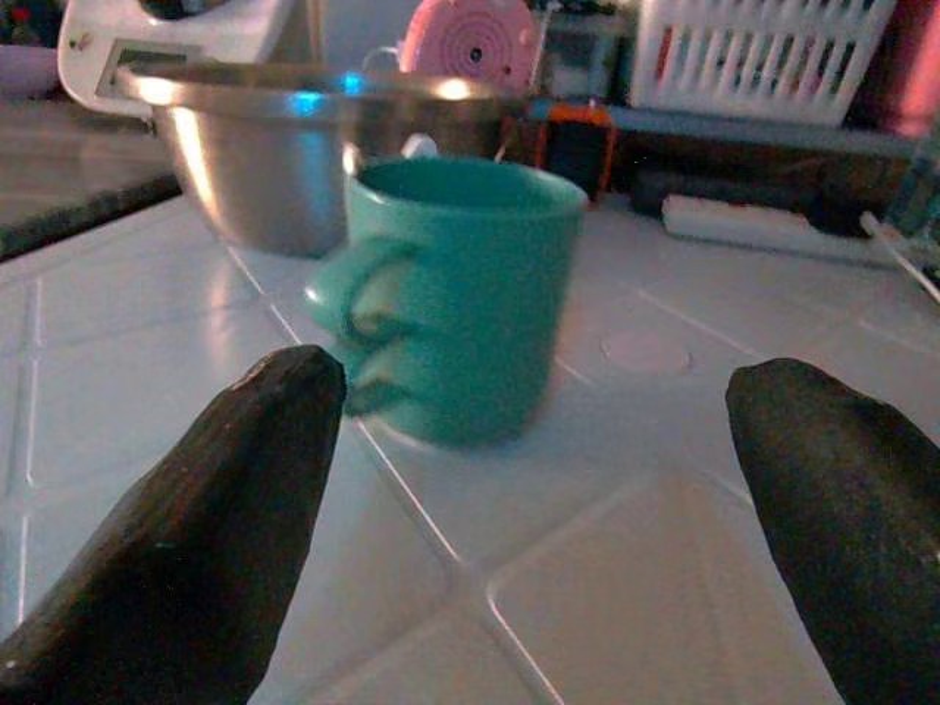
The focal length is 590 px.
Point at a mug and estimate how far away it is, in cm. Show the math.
Pixel: (466, 293)
Opposite edges: (316, 270), (559, 322)
Span in pixels = √((559 - 316)² + (322 - 270)²) = 249 px
Actual span ≈ 7.9 cm
Depth = focal length × actual span / span in pixels = 590 × 7.9 / 249 = 18.7 cm
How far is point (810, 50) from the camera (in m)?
0.514
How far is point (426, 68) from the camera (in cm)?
54.3
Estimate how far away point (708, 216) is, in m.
0.461
